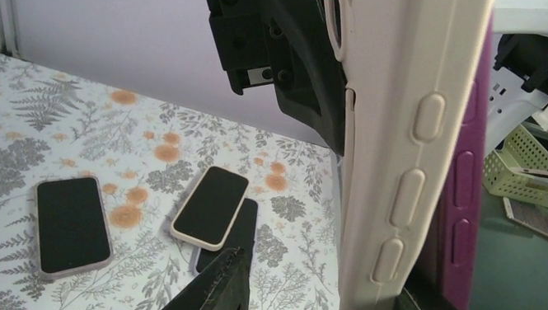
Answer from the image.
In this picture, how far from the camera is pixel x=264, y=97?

Roughly 30.6 inches from the viewpoint.

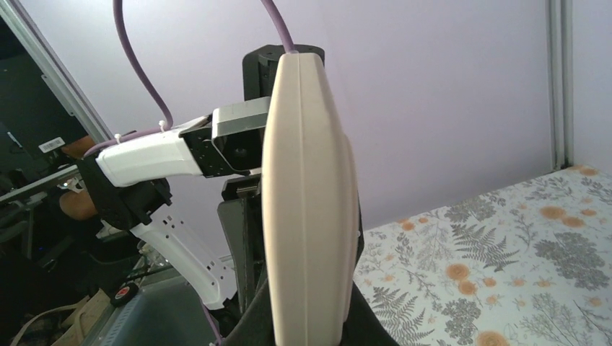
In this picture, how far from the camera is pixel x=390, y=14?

Roughly 24.6 inches from the viewpoint.

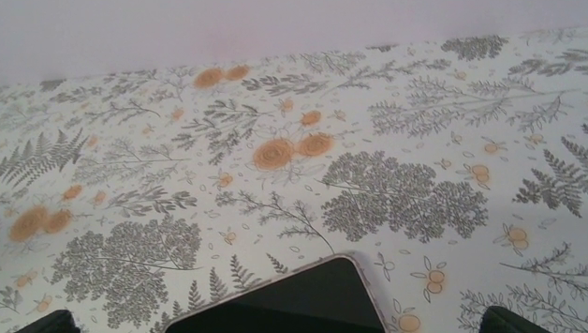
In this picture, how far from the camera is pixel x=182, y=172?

Roughly 15.9 inches from the viewpoint.

